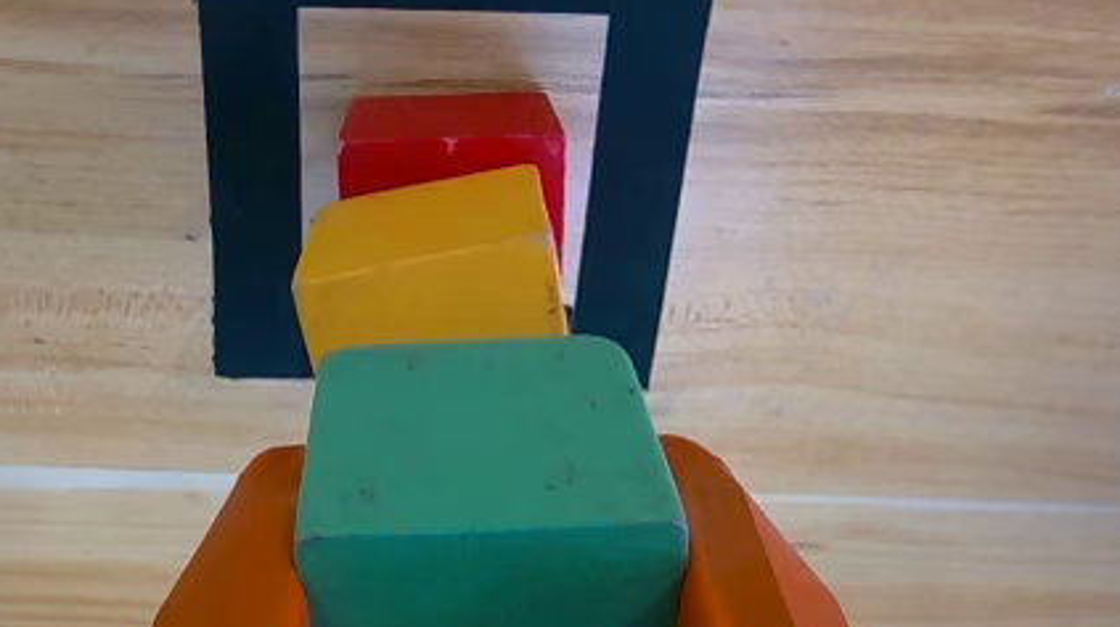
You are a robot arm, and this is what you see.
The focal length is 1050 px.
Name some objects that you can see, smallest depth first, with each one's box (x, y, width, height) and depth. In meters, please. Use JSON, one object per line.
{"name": "yellow block", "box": [294, 167, 273, 201], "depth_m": 0.148}
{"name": "red block", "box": [339, 90, 228, 167], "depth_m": 0.179}

